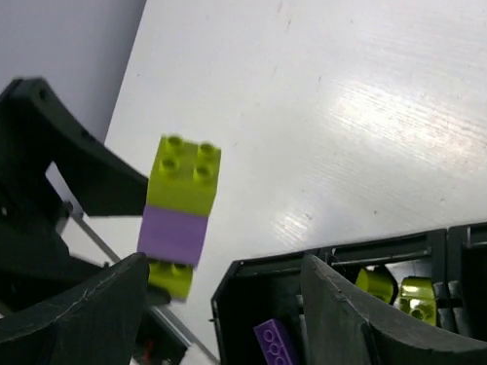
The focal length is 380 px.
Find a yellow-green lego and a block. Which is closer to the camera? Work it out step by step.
Yellow-green lego: at (184, 173), depth ≈ 18.0 cm
Block: at (280, 353), depth ≈ 43.8 cm
Compare the depths: 18.0 < 43.8
Closer: yellow-green lego
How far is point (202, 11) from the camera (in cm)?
54.8
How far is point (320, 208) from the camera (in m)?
0.429
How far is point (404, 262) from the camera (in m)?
0.369
